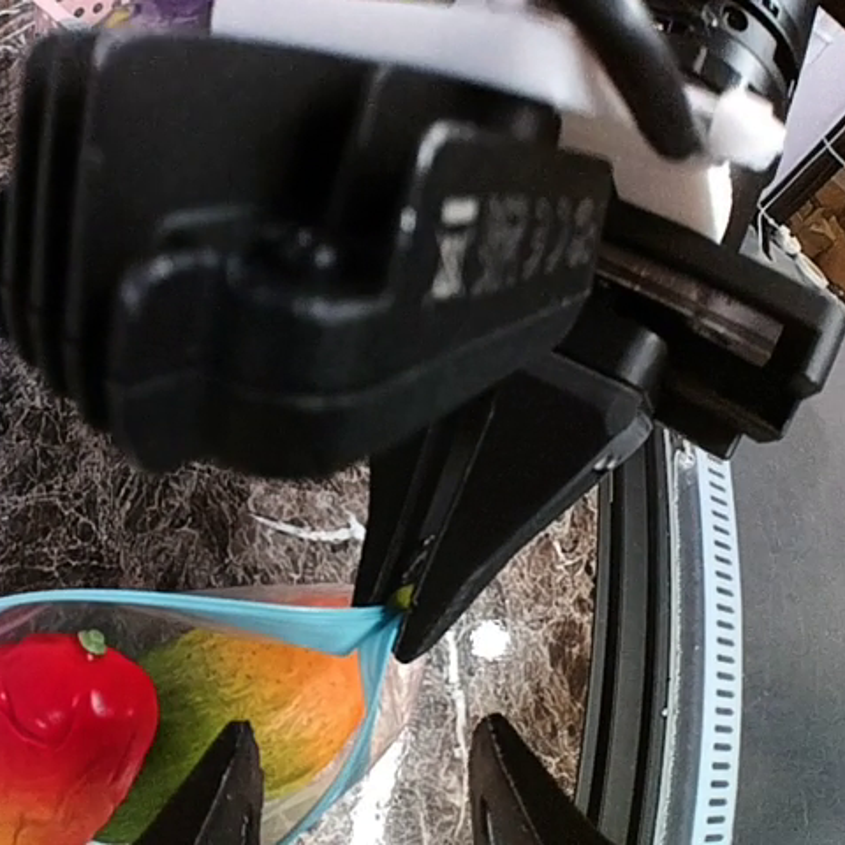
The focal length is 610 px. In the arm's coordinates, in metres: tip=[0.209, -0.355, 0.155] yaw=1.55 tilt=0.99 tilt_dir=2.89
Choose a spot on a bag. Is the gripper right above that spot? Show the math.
Bag: pixel (256, 655)
Where the gripper would land: (280, 744)
Gap right in the image ~ -0.009 m
Gap up in the image ~ 0.025 m
Image right, in the arm's axes = (cos(yaw), sin(yaw)) = (cos(1.55), sin(1.55)) = (0.021, 1.000)
Image up, in the arm's axes = (-sin(yaw), cos(yaw)) = (-1.000, 0.021)
Move = gap right * image right + gap up * image up = -0.009 * (0.021, 1.000) + 0.025 * (-1.000, 0.021) = (-0.025, -0.008) m
New position = tip + move = (0.209, -0.355) + (-0.025, -0.008) = (0.184, -0.363) m
Distance to move = sqrt((-0.025)**2 + (-0.008)**2) = 0.026 m
Lined up (within 0.02 m)? 0.026 >= 0.02, so no
